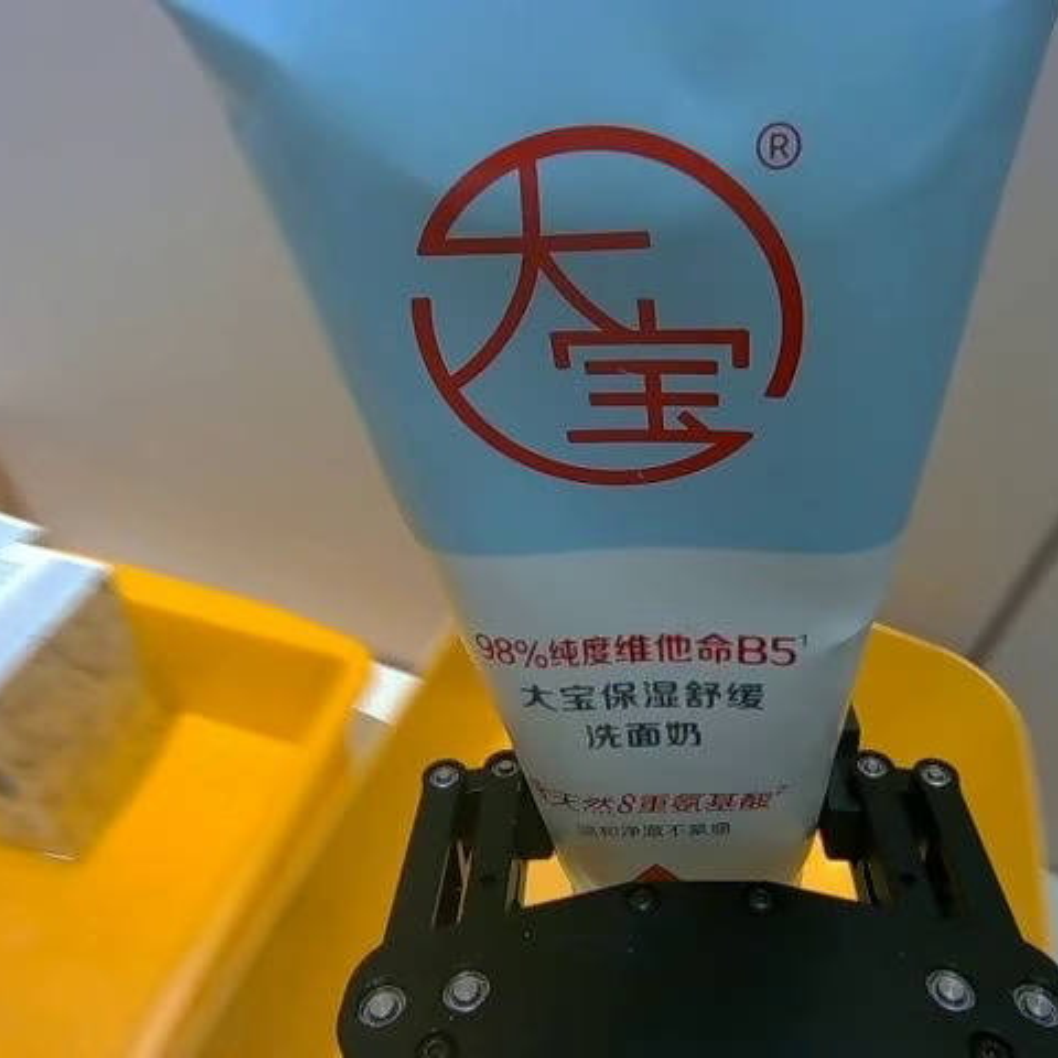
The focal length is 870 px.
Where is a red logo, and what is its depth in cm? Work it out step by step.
Position in the image: (673, 397)
Edge pixels: (413, 305), (801, 305)
Apparent span = 801 - 413 = 388 px
True span ~ 3.5 cm
Depth = focal length * true span / apparent span = 870 * 3.5 / 388 = 7.8 cm
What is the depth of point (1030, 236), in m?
0.241
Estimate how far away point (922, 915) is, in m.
0.118
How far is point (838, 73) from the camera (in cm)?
6.7
